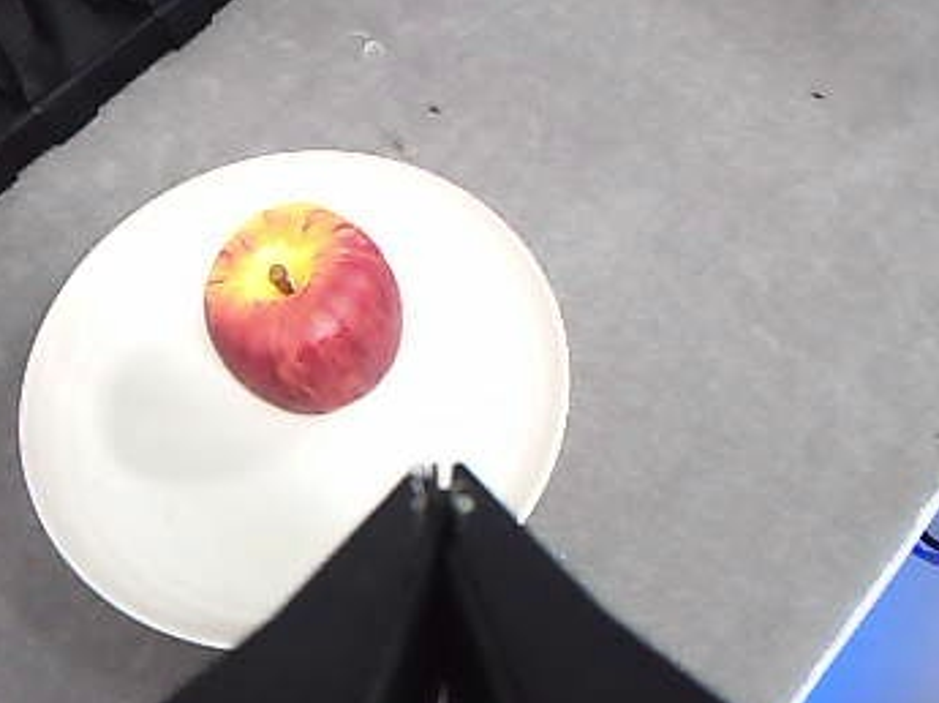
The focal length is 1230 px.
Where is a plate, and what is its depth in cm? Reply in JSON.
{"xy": [186, 497], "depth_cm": 46.0}
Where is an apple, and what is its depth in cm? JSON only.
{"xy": [300, 301], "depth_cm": 45.0}
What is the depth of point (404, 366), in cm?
48.0
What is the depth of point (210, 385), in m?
0.483
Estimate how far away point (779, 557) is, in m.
0.433
